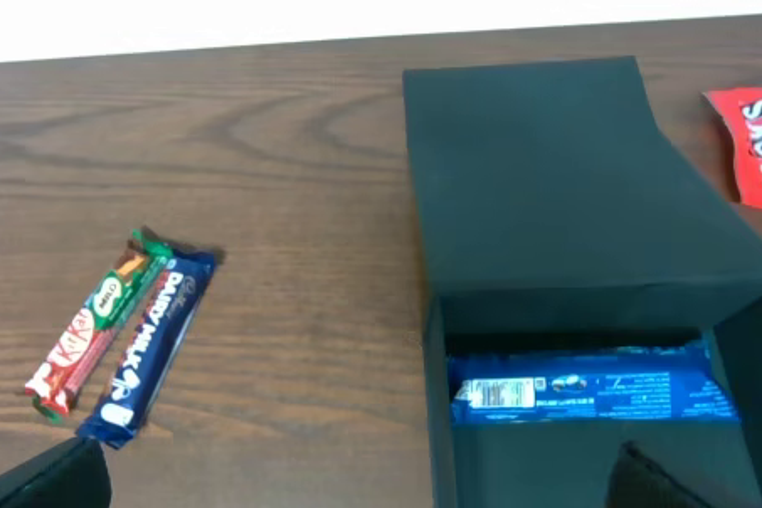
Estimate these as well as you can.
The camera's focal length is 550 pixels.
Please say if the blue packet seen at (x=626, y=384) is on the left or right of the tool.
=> right
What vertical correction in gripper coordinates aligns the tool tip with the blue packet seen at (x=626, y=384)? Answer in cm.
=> down 12.6
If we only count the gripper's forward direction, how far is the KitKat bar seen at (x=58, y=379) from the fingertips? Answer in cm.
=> 22.7
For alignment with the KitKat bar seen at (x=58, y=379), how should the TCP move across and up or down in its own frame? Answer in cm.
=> left 19.9, down 15.2
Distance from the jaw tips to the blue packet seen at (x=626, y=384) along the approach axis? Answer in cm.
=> 18.9
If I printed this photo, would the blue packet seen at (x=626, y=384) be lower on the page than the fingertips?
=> no
